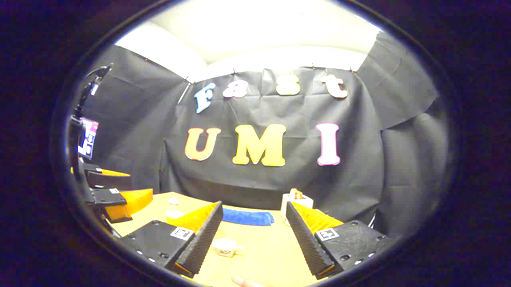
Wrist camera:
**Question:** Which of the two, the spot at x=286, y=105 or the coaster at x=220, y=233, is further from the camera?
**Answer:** the spot at x=286, y=105

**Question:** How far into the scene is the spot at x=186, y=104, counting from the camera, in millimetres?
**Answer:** about 1168 millimeters

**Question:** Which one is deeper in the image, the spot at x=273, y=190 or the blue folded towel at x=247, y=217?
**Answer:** the spot at x=273, y=190

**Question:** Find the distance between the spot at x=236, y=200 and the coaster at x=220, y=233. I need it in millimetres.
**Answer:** about 393 millimeters

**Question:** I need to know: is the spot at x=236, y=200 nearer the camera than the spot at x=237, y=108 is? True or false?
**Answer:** true

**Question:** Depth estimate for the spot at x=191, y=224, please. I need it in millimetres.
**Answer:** about 82 millimeters

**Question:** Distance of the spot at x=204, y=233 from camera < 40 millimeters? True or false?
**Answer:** false

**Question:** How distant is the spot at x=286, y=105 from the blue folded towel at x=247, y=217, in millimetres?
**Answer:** about 894 millimeters

